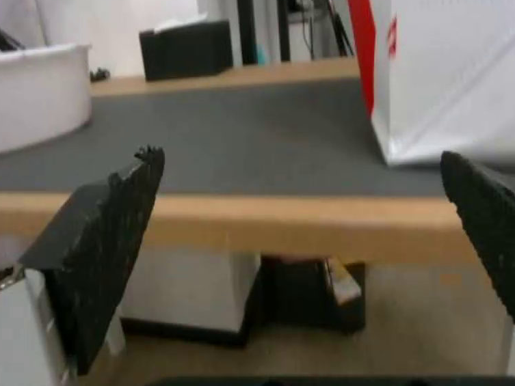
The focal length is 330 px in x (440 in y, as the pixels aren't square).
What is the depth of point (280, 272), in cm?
133.7
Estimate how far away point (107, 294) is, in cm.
8.7
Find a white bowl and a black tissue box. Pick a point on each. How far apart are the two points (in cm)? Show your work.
White bowl: pixel (14, 100), depth ~ 40.9 cm
Black tissue box: pixel (192, 50), depth ~ 79.6 cm
Difference across the image ~ 18.8 cm
Depth difference = 79.6 - 40.9 = 38.7 cm
Straight-line distance = sqrt(difference across the image**2 + depth difference**2) = sqrt(18.8**2 + 38.7**2) = 43.0 cm
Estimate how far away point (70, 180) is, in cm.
34.7
